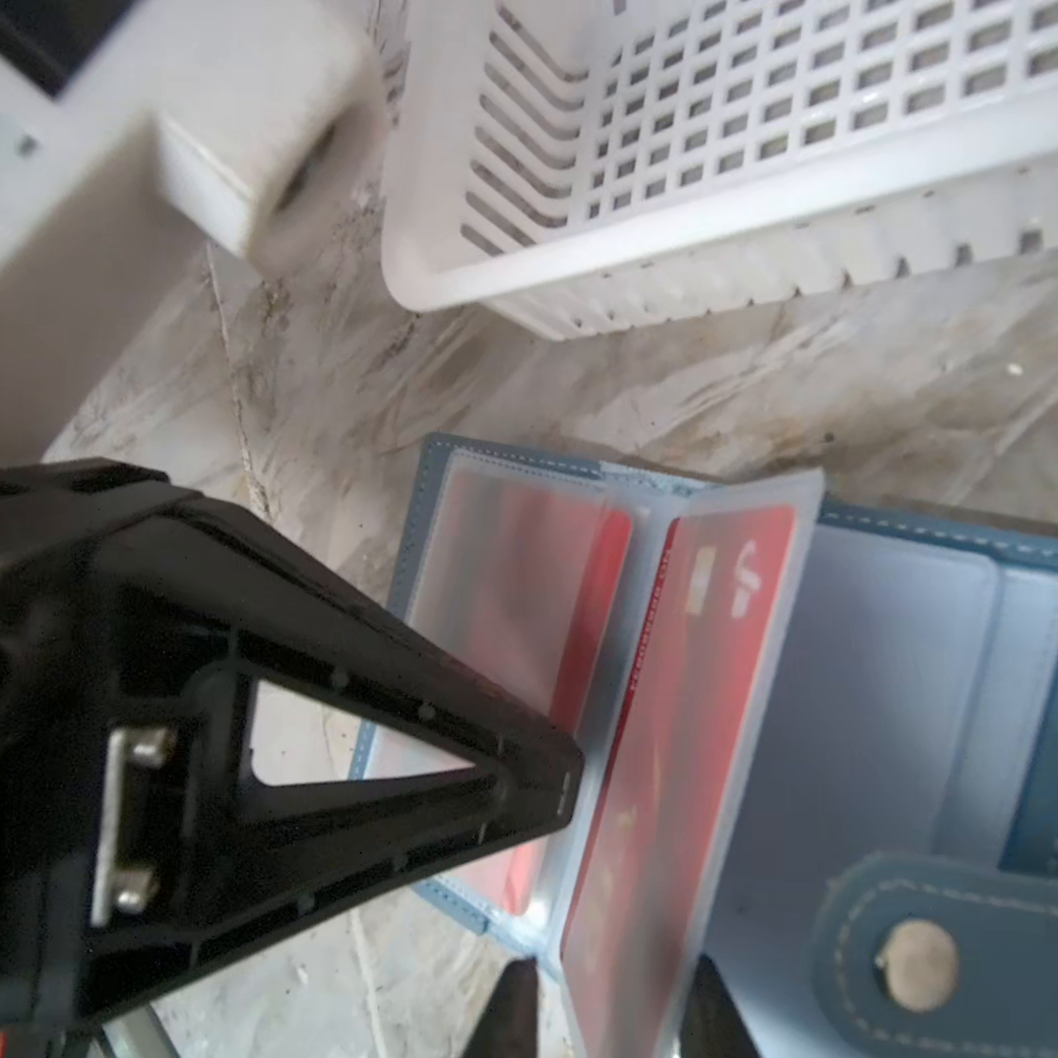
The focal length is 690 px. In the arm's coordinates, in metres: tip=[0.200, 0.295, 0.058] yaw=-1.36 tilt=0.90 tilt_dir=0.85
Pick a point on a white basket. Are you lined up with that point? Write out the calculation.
White basket: pixel (652, 159)
Going straight down, the gripper lands at: (625, 985)
Offset right in the picture ≈ -0.010 m, ignoring height (the point only appears right of the landing spot because of the viewpoint)
Offset up in the picture ≈ 0.160 m
Picture right, in the arm's axes = (cos(yaw), sin(yaw)) = (cos(-1.36), sin(-1.36)) = (0.209, -0.978)
Picture up, in the arm's axes = (-sin(yaw), cos(yaw)) = (0.978, 0.209)
Move = offset right × picture right + offset up × picture up = -0.010 × (0.209, -0.978) + 0.160 × (0.978, 0.209) = (0.154, 0.043) m
New position = tip + move = (0.200, 0.295) + (0.154, 0.043) = (0.354, 0.338) m
Length of the move = √(0.154² + 0.043²) = 0.160 m
Lined up (within 0.02 m)? 0.160 ≥ 0.02, so no
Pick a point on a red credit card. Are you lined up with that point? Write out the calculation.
Red credit card: pixel (686, 708)
Going straight down, the gripper lands at: (625, 985)
Offset right in the picture ≈ 0.009 m
Offset up in the picture ≈ 0.037 m
Picture right, in the arm's axes = (cos(yaw), sin(yaw)) = (cos(-1.36), sin(-1.36)) = (0.209, -0.978)
Picture up, in the arm's axes = (-sin(yaw), cos(yaw)) = (0.978, 0.209)
Move = offset right × picture right + offset up × picture up = 0.009 × (0.209, -0.978) + 0.037 × (0.978, 0.209) = (0.038, -0.001) m
New position = tip + move = (0.200, 0.295) + (0.038, -0.001) = (0.238, 0.294) m
Length of the move = √(0.038² + (-0.001)²) = 0.038 m
Lined up (within 0.02 m)? 0.038 ≥ 0.02, so no
